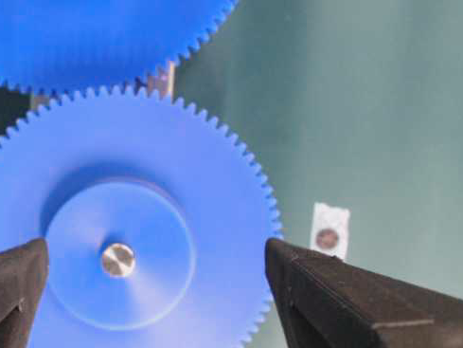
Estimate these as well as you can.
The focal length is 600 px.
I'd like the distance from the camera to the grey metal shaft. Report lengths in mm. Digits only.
190

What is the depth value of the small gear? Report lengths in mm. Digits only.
191

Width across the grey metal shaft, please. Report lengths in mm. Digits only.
10

